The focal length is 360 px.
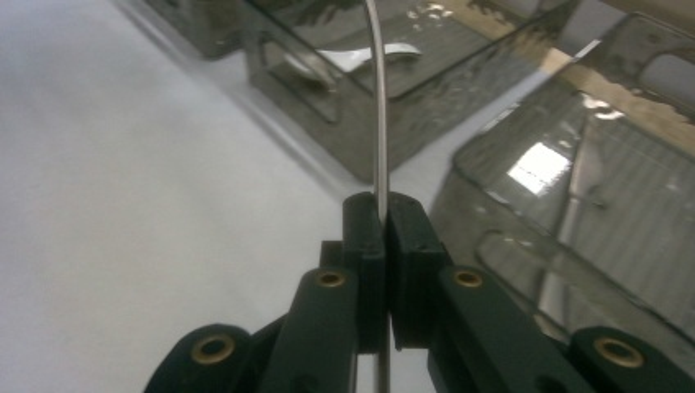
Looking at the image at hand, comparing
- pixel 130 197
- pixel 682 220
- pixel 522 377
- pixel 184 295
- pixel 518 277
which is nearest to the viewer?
pixel 522 377

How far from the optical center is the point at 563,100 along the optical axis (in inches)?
12.01

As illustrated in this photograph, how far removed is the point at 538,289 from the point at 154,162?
24.5cm

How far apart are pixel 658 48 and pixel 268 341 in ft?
1.247

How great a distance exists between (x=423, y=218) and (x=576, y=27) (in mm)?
384

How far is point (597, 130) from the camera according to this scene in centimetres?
30.9

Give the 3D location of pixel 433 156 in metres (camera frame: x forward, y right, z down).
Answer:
(0.274, 0.066, -0.031)

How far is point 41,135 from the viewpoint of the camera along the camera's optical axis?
0.247 meters

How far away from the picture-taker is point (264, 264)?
0.209 metres

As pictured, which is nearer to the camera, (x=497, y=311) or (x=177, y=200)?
(x=497, y=311)

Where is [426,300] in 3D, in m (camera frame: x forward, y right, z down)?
(0.075, 0.017, 0.022)

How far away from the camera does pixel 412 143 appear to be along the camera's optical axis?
9.79 inches

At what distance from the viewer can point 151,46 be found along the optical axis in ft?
1.037

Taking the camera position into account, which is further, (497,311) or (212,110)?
(212,110)

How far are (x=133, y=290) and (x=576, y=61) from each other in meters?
0.311

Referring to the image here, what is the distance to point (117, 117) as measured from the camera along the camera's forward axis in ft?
0.867

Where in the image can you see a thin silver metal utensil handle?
[377, 107]

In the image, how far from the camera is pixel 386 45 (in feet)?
1.074
